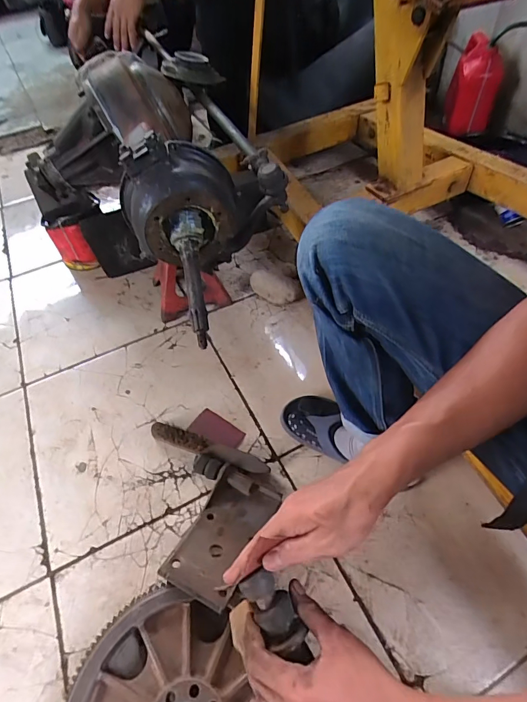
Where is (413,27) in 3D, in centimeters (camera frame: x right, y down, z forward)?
(25.8, -55.6, 66.5)

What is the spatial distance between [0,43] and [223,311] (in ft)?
7.181

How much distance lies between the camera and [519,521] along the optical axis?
0.430 m

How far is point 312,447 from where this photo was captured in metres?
0.710

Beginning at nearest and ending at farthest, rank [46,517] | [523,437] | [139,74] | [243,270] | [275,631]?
[275,631], [523,437], [46,517], [139,74], [243,270]

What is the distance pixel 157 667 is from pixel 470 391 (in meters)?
0.519

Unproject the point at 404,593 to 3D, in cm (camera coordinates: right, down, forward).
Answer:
(20.7, 35.7, 57.8)

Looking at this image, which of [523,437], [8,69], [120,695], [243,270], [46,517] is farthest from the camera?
[8,69]

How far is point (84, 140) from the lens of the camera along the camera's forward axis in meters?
0.835

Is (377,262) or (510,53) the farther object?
(510,53)

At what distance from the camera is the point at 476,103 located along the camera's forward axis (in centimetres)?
115.5

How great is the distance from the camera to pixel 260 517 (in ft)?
2.102

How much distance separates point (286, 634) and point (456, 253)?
380 millimetres

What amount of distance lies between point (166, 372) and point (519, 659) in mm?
736

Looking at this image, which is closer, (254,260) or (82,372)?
(82,372)

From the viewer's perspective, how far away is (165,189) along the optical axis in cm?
57.2

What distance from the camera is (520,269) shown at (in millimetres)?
951

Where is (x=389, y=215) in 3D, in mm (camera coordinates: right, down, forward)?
(123, -133, 379)

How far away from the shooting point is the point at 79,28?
1023mm

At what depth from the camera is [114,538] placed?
64.4 cm

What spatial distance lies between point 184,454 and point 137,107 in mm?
664

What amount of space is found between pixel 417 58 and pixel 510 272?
0.526 metres

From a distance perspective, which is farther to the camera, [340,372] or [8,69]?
[8,69]
